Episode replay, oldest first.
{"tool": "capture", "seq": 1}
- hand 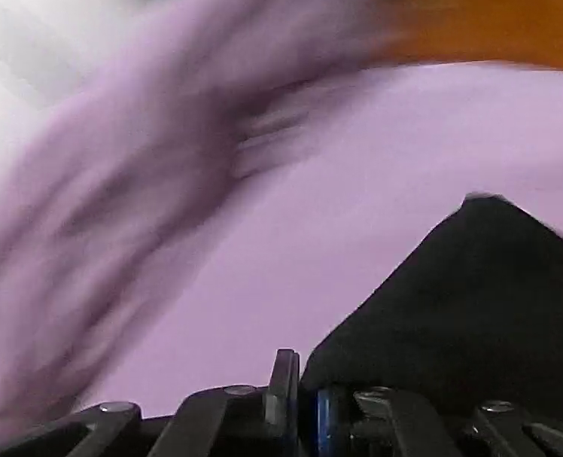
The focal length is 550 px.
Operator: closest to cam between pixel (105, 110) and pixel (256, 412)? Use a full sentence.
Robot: Comparing how far pixel (105, 110) and pixel (256, 412) are from the camera, the nearer is pixel (256, 412).
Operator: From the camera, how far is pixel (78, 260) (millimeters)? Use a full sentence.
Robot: The depth of pixel (78, 260) is 657 millimeters.
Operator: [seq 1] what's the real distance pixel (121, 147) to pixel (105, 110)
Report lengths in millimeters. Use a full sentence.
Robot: The direct distance between pixel (121, 147) and pixel (105, 110) works out to 54 millimeters.
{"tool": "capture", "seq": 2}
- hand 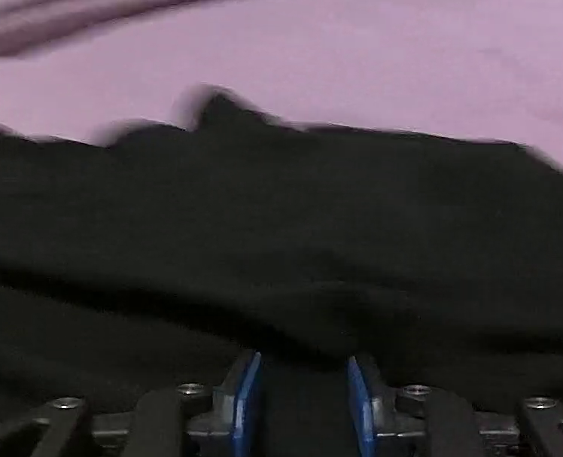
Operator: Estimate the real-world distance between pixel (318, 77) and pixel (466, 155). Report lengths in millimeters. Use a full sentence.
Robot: The real-world distance between pixel (318, 77) and pixel (466, 155) is approximately 137 millimeters.
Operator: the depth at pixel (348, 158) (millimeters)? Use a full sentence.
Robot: The picture puts pixel (348, 158) at a depth of 229 millimeters.
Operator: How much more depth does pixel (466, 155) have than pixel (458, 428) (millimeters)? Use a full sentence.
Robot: The range offset of pixel (466, 155) beyond pixel (458, 428) is 128 millimeters.
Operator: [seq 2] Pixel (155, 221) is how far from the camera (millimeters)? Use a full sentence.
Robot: Seen from the camera, pixel (155, 221) lies at a depth of 217 millimeters.
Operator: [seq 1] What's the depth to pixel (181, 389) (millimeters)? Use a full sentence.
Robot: The z-distance from the camera to pixel (181, 389) is 498 millimeters.
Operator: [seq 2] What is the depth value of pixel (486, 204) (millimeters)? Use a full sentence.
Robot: Pixel (486, 204) sits 188 millimeters from the camera.
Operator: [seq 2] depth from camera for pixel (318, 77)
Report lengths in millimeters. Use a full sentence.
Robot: Along the camera's viewing axis, pixel (318, 77) is 323 millimeters out.
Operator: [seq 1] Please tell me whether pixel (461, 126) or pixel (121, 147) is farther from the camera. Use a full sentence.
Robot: Between pixel (461, 126) and pixel (121, 147), the one lying at greater depth is pixel (121, 147).
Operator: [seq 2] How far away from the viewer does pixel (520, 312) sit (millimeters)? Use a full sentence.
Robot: Pixel (520, 312) is at a depth of 152 millimeters.
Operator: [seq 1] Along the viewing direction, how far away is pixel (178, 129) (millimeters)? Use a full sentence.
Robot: Looking through the camera, pixel (178, 129) is about 597 millimeters away.
